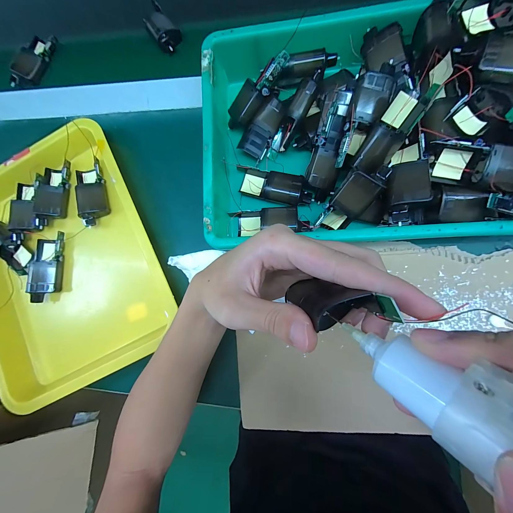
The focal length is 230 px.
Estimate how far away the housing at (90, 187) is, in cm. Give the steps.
Edges: (94, 156), (106, 215)
Real span ≈ 8.4 cm
Apparent span = √((106 - 94)² + (215 - 156)²) = 60 px
Distance from the camera = focal length · real span / apparent span = 230 · 8.4 / 60 = 32.2 cm
